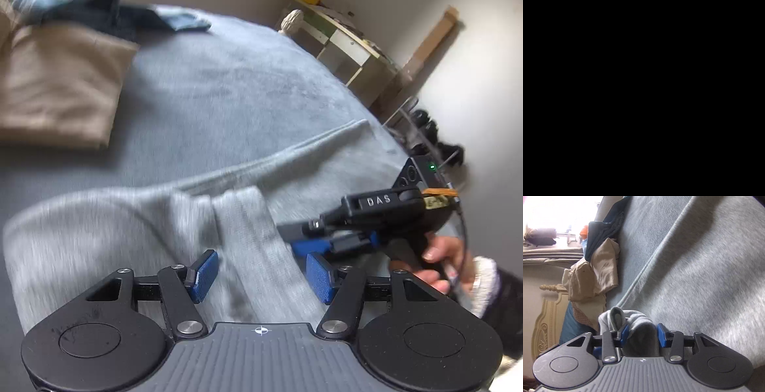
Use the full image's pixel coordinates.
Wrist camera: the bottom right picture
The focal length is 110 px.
**Question:** At what distance from the camera does the surface at <731, 255> appear?
A: 2 cm
B: 16 cm
C: 4 cm
D: 8 cm
**Answer:** D

**Question:** Give the depth of the carved headboard at <548, 316> relative to the camera.
A: 403 cm
B: 108 cm
C: 56 cm
D: 208 cm
**Answer:** B

**Question:** Estimate how far from the lens the surface at <573, 316> is.
A: 81 cm
B: 38 cm
**Answer:** A

**Question:** Please compare the surface at <707, 235> and the surface at <586, 220> and say which is nearer to the camera.
A: the surface at <586, 220>
B: the surface at <707, 235>
**Answer:** B

**Question:** Which is closer: the surface at <730, 285>, the surface at <676, 289>?
A: the surface at <730, 285>
B: the surface at <676, 289>
**Answer:** A

